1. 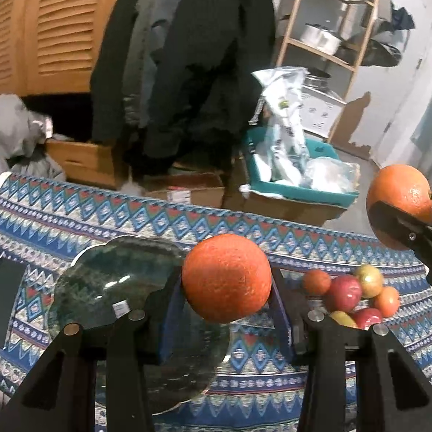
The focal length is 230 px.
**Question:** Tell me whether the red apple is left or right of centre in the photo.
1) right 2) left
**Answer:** 1

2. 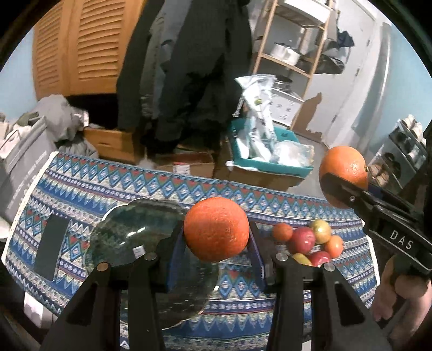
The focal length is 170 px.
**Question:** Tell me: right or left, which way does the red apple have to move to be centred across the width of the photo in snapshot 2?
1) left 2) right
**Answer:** 1

